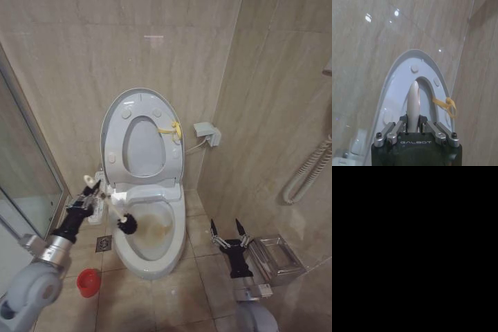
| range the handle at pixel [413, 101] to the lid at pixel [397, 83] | 10.7 in |
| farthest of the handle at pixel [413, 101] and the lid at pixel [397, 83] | The lid |
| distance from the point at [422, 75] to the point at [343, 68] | 17.3 in |
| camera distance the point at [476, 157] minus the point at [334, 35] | 5.1 in |
